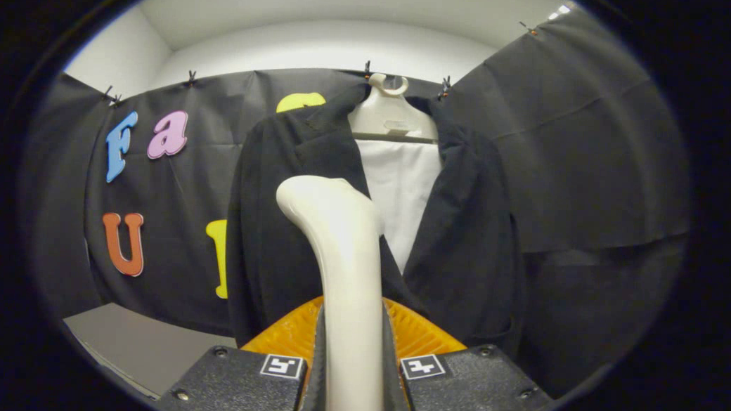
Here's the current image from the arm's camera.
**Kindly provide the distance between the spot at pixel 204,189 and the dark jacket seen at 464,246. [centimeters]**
77.0

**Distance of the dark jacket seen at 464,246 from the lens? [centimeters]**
25.7

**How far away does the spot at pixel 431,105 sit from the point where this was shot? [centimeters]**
32.1

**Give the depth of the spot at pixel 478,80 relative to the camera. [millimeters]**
639

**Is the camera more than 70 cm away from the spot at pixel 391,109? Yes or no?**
No.

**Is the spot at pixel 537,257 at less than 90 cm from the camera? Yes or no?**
Yes.

